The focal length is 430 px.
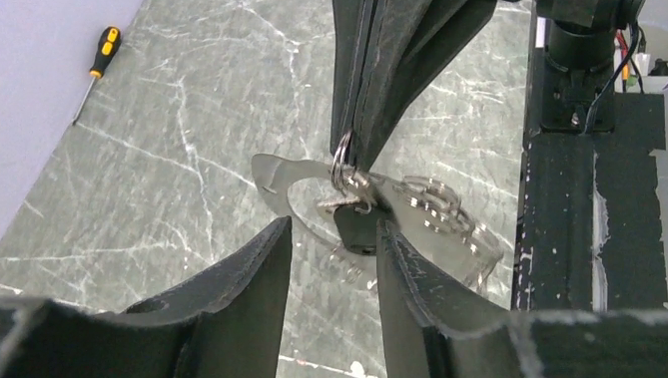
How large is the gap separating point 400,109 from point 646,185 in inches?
13.93

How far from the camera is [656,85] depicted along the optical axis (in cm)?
42.2

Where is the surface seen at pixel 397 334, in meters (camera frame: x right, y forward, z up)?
(0.013, 0.086, -0.029)

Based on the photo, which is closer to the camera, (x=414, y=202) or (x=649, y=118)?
(x=414, y=202)

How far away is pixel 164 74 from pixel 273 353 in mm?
682

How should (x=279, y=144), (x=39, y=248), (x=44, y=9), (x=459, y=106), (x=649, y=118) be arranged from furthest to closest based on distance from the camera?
(x=44, y=9)
(x=39, y=248)
(x=279, y=144)
(x=459, y=106)
(x=649, y=118)

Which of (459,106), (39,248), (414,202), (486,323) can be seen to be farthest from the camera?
(39,248)

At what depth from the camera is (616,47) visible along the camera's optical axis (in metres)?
0.45

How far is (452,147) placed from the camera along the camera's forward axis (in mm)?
472

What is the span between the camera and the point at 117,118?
691 millimetres

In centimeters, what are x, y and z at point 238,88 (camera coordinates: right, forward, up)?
(-13.9, 63.2, 14.8)

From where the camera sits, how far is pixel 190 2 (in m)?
0.78

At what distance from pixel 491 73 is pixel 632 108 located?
151 millimetres

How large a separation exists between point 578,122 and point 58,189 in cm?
70.7

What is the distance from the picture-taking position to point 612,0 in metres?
0.34

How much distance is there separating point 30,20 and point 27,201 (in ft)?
0.91

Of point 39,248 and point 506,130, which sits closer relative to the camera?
point 506,130

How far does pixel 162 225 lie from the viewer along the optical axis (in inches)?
22.04

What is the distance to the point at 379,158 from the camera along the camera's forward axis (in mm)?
497

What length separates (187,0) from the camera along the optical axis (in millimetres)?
785

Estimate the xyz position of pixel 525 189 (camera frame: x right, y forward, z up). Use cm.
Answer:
(19.2, 42.3, -0.1)

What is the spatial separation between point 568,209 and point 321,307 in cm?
25.9
